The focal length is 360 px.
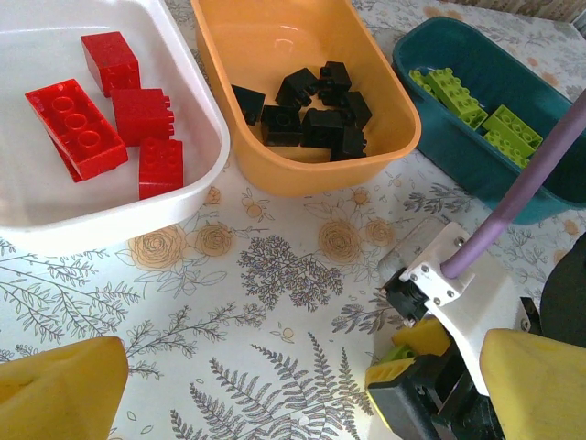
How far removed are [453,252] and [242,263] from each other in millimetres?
158

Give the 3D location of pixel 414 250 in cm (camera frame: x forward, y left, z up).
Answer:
(17.2, -5.7, -1.4)

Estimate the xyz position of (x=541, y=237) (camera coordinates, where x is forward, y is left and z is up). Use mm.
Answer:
(381, -265, -19)

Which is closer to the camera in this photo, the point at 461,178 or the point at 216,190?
the point at 216,190

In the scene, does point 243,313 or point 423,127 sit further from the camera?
point 423,127

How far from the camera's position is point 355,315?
28.2 cm

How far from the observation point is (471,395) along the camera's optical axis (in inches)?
6.64

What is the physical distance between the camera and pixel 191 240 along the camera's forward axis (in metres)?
0.273

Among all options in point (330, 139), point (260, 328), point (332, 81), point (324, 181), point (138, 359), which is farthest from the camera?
point (332, 81)

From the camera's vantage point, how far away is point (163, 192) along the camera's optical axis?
0.267 meters

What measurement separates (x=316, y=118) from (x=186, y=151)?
0.117m

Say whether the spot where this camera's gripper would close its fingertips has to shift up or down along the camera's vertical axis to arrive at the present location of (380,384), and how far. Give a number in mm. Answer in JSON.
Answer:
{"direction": "down", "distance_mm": 63}

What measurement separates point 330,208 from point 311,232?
1.27 inches

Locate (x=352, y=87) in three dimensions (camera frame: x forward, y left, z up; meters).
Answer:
(0.374, -0.059, 0.140)

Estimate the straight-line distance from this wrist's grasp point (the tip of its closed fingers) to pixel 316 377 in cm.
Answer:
17.7

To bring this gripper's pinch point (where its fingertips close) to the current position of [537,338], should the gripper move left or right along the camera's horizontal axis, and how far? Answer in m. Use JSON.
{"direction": "right", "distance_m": 0.055}

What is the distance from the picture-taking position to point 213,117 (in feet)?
0.824

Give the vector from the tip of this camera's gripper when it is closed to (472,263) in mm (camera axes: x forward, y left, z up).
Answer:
(64, -76, 15)

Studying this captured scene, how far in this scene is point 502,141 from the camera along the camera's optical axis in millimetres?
416

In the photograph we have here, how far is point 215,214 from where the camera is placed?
0.947ft

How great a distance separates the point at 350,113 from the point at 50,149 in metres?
0.256

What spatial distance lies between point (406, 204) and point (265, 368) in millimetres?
203

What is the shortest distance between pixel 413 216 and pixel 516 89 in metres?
0.223

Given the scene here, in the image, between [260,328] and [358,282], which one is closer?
[260,328]

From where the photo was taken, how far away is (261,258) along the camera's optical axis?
283 mm

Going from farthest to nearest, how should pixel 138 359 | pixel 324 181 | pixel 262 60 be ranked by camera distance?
pixel 262 60 → pixel 324 181 → pixel 138 359

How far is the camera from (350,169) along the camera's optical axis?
0.878ft
